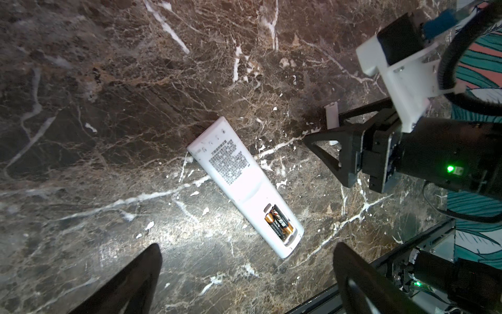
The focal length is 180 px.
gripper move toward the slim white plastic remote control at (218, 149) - left 1.0in, then up 0.3in, then forward 4.0in
